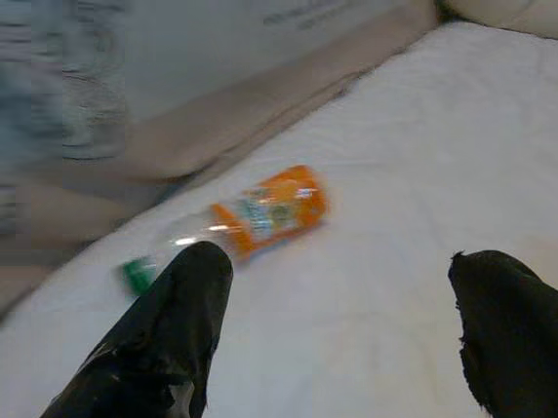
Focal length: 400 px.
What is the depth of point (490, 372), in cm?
8.4
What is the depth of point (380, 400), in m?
0.25
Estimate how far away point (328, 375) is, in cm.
26.2
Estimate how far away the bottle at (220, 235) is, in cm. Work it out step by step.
Physical span ≈ 17.5 cm
Edges: (125, 280), (322, 188)
Span in the image = √((322 - 125)² + (280 - 188)²) = 217 px
Distance = focal length × physical span / span in the image = 400 × 17.5 / 217 = 32.3 cm
